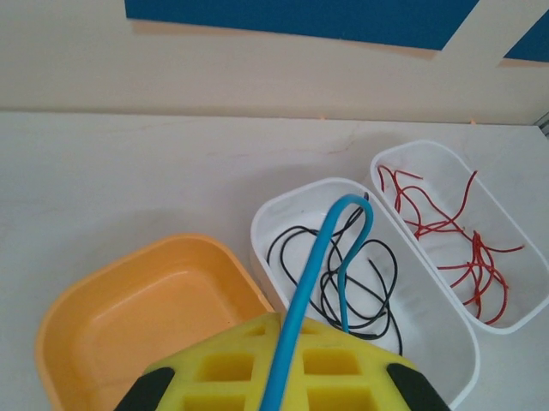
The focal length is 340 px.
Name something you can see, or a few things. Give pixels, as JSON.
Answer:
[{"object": "blue strand", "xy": [330, 231]}]

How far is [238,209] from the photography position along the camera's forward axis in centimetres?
40.6

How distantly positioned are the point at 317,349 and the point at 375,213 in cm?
33.5

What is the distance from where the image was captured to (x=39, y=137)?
386mm

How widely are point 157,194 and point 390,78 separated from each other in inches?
14.75

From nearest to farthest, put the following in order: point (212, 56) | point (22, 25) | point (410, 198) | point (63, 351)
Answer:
point (63, 351) < point (22, 25) < point (212, 56) < point (410, 198)

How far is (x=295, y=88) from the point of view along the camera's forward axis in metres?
0.48

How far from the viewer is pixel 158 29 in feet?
1.17

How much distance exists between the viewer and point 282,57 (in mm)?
425

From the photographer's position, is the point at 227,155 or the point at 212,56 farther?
the point at 227,155

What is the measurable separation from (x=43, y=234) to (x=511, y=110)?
2.613ft

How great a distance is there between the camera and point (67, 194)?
360mm

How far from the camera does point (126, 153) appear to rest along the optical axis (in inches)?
15.96

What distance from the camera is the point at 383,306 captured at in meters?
0.38

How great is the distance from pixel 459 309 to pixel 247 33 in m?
0.38

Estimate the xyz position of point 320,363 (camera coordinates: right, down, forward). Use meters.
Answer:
(0.010, 0.034, 0.072)

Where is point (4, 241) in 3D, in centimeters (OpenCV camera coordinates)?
(-26.0, 3.5, 32.1)

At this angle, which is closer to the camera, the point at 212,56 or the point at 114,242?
the point at 114,242
